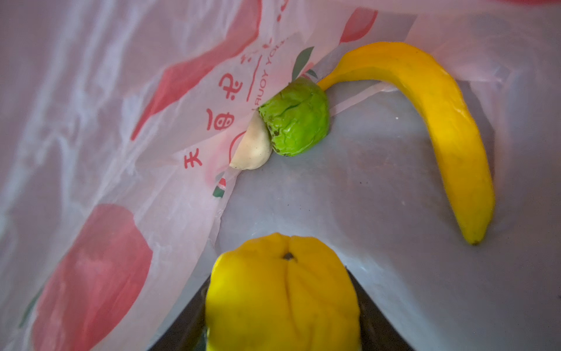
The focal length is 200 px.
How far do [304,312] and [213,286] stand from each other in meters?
0.033

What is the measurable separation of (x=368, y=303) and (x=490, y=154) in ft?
0.510

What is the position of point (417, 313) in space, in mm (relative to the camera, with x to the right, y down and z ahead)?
(102, 98, 144)

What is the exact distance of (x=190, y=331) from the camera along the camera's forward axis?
2.48 inches

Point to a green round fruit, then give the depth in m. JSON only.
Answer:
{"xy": [297, 118], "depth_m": 0.186}

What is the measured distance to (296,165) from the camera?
22.1cm

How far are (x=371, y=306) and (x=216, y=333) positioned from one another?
5.4 centimetres

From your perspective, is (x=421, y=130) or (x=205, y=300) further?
(x=421, y=130)

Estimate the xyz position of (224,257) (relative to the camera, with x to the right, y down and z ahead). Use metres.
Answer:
(-0.021, 0.032, 0.078)

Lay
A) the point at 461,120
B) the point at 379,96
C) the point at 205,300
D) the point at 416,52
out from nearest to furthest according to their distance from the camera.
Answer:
the point at 205,300 < the point at 461,120 < the point at 416,52 < the point at 379,96

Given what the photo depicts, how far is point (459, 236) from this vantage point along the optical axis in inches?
5.64

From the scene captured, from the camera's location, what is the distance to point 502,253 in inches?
5.17

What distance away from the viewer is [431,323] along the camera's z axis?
0.139 m

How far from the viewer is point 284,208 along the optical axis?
0.215 metres

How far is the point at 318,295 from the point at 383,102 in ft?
0.604

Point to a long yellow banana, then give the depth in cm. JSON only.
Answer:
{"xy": [440, 121], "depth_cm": 14.4}

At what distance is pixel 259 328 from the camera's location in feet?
0.199

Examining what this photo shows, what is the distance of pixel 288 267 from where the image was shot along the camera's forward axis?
0.241 feet

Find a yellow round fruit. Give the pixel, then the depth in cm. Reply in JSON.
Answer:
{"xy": [282, 289], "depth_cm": 6.6}

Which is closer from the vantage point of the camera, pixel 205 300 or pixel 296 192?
pixel 205 300
